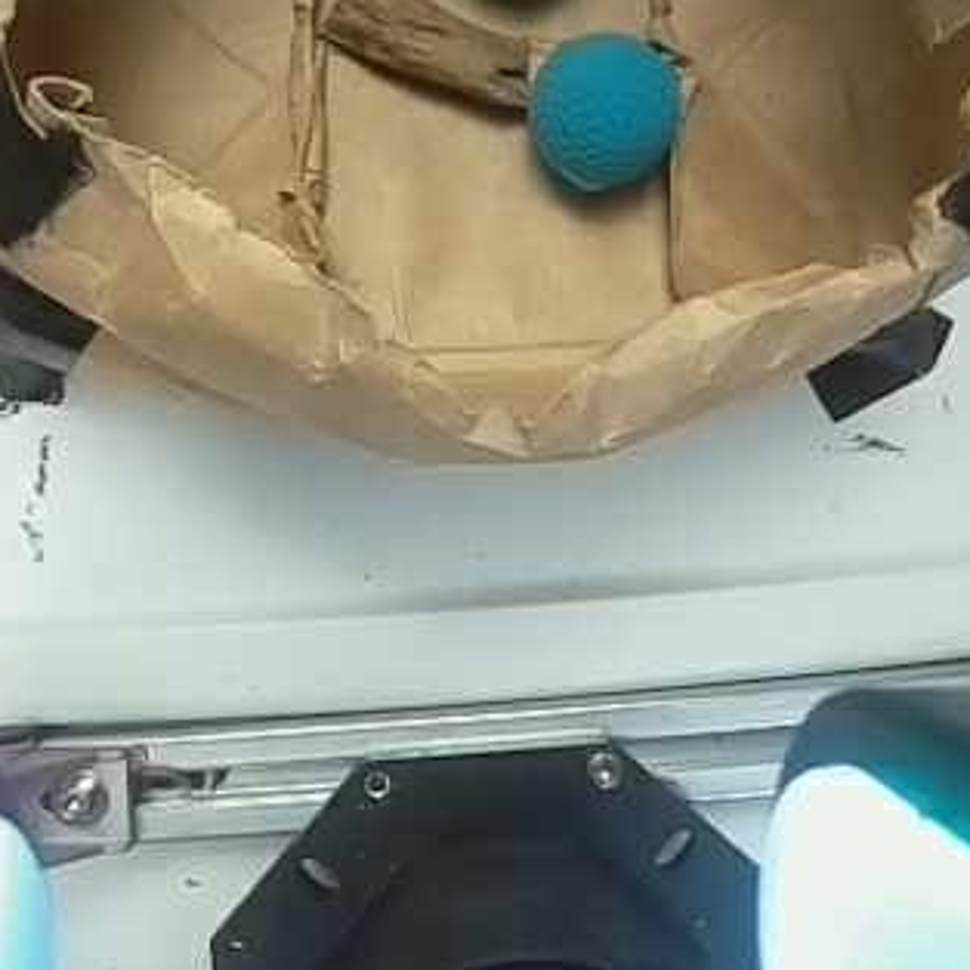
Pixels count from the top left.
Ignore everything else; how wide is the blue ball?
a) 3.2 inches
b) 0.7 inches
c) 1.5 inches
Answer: c)
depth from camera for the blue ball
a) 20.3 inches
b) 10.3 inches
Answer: b)
